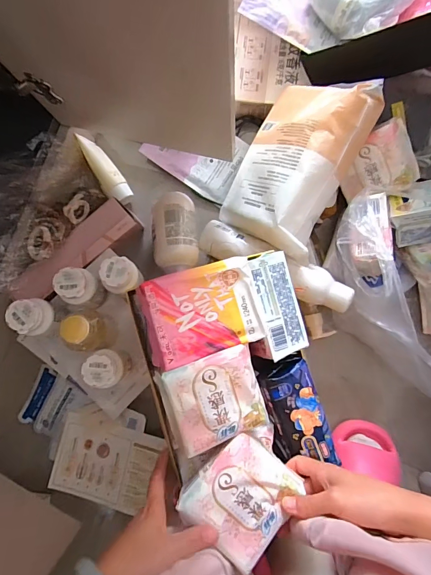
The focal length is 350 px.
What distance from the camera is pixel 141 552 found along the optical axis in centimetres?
33.7

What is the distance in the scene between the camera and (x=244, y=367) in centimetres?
38.3

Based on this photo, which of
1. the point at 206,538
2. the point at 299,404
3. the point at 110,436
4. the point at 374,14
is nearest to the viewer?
the point at 206,538

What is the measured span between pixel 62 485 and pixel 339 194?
26.26 inches

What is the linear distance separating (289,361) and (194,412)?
13.3cm

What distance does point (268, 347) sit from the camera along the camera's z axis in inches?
16.88

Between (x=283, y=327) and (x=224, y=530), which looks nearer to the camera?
(x=224, y=530)

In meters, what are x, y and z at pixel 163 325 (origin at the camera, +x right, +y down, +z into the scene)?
(-0.055, 0.040, 0.372)

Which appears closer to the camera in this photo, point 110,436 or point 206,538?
point 206,538

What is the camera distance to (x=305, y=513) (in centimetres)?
36.1

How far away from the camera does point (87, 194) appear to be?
1.962ft

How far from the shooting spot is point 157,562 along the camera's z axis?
33.4 cm

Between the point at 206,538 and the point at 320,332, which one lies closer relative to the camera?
the point at 206,538

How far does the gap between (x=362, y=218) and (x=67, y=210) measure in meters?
0.447

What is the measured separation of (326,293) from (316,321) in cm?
8.9

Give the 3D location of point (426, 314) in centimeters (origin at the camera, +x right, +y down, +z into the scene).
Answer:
(35.0, 4.5, 58.9)

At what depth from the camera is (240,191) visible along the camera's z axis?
22.37 inches

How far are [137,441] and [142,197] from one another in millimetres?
425

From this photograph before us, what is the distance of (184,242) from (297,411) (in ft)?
0.992

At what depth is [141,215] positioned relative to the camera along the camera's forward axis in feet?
2.165

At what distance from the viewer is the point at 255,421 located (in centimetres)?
38.6

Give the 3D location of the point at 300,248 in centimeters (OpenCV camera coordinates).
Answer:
(11.7, -5.3, 48.3)

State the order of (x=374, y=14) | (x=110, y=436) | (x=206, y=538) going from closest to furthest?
(x=206, y=538) → (x=374, y=14) → (x=110, y=436)
